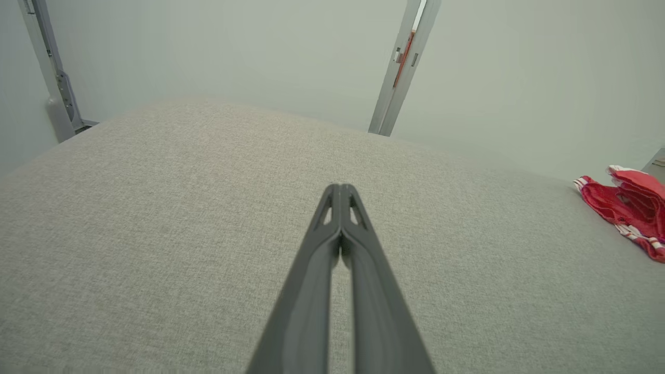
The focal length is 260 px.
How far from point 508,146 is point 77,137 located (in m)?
1.08

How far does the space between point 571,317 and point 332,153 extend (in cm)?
33.0

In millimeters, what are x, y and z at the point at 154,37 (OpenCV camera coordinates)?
(-510, -405, 710)

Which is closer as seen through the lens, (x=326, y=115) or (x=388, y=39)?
(x=388, y=39)

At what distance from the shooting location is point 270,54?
0.72m

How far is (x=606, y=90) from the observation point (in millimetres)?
719

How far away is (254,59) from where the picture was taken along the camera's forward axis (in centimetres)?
73.4

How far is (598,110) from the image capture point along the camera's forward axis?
75.3 centimetres

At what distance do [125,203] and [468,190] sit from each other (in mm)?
430

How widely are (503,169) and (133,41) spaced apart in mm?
1026

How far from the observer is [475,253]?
27.6 cm

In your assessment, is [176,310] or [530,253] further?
[530,253]

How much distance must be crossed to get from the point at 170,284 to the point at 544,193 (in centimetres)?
57.1

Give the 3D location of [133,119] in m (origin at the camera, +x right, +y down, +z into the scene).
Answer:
(-0.308, -0.091, 0.384)

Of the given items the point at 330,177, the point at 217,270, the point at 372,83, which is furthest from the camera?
the point at 372,83

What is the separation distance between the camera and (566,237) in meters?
0.34

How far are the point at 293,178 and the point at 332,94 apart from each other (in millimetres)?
534

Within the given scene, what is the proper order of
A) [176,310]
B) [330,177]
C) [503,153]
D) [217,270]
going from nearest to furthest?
1. [176,310]
2. [217,270]
3. [330,177]
4. [503,153]

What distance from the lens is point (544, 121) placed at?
78.4cm

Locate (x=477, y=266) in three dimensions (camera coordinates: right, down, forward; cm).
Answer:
(15.3, 9.3, 26.2)

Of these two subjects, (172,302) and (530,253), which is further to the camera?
(530,253)

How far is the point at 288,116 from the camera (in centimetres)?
49.5

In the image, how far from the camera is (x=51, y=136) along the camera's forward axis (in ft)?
2.05
